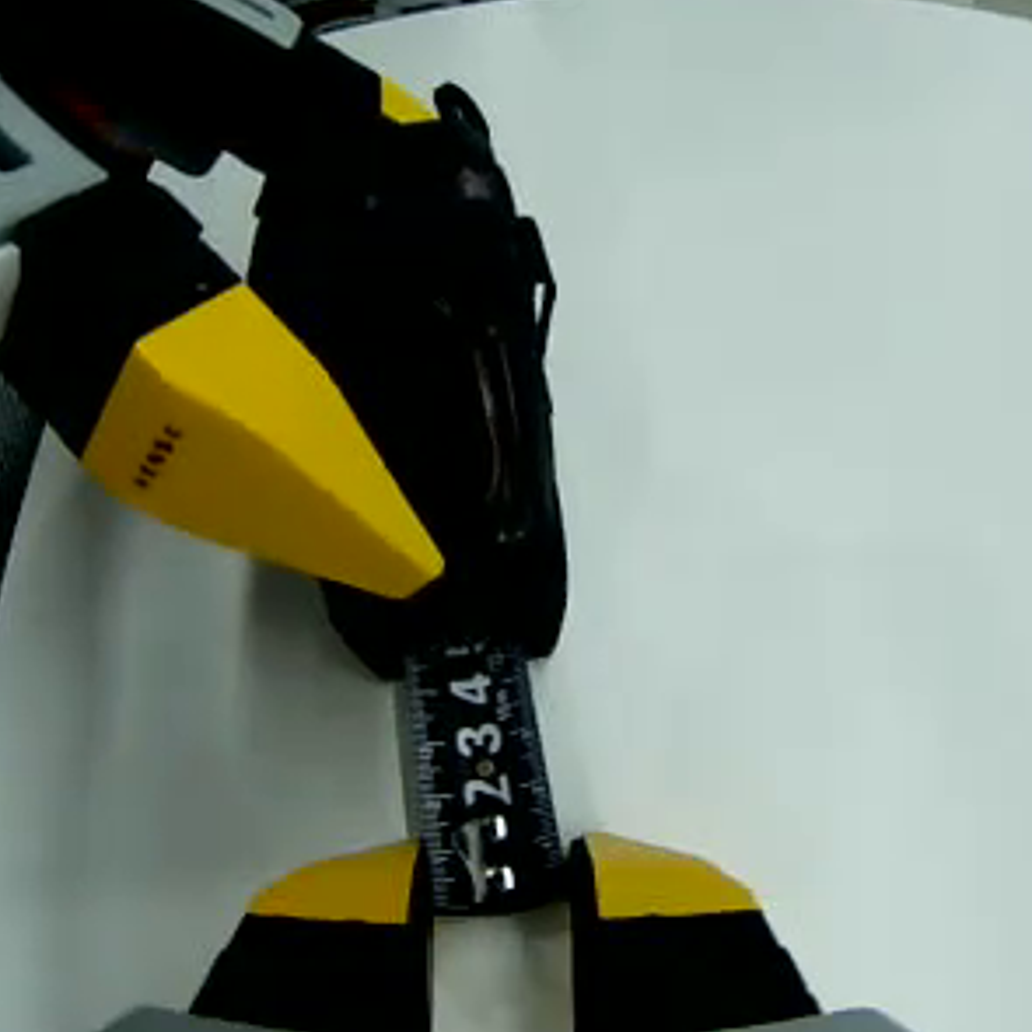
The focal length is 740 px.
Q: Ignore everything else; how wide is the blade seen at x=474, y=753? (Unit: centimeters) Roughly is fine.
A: 2 centimeters
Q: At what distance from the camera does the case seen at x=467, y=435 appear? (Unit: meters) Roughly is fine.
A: 0.11 meters
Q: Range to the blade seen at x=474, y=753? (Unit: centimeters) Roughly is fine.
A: 12 centimeters
